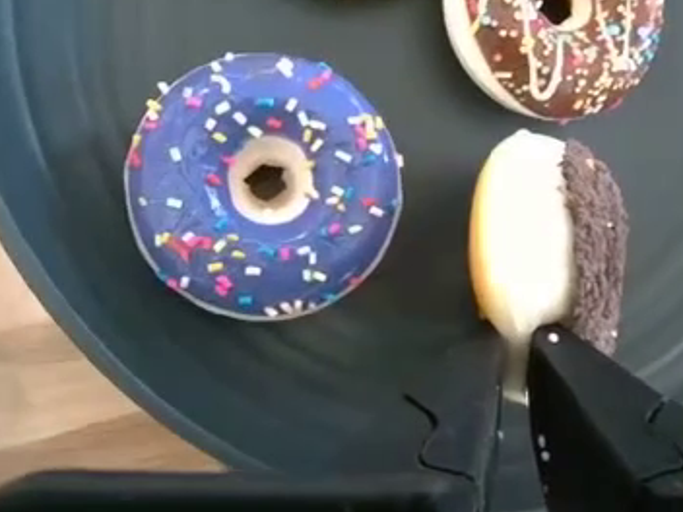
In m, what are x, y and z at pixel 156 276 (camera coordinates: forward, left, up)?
(0.119, 0.033, -0.004)

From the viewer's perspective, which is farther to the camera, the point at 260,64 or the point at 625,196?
the point at 625,196

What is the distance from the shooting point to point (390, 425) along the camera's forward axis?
0.067 m

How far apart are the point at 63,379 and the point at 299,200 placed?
5.6 cm

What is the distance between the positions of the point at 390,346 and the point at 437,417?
56mm

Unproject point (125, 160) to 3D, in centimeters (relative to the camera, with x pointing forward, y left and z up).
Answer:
(11.9, 3.8, 1.7)

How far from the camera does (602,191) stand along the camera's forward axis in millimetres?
101

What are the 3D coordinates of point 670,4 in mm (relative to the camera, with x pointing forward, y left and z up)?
(134, -76, 58)

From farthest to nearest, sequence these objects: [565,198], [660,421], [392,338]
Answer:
[392,338]
[565,198]
[660,421]

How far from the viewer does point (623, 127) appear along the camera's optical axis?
13.4 centimetres

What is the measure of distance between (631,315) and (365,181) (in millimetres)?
70

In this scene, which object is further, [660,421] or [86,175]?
[86,175]

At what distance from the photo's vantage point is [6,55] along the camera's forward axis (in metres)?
0.112

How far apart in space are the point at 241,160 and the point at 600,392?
0.225 ft

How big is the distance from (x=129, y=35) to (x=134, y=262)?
41mm

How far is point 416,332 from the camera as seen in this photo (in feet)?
0.413

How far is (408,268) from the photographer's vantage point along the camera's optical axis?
12.7 centimetres

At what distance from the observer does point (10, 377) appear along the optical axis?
0.403ft

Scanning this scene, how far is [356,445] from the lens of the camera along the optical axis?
0.208 feet

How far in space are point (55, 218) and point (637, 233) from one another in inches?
4.55

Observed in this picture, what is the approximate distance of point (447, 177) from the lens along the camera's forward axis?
12.8 cm

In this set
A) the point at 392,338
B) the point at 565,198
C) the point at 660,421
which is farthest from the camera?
the point at 392,338

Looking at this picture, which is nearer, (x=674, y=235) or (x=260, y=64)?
(x=260, y=64)
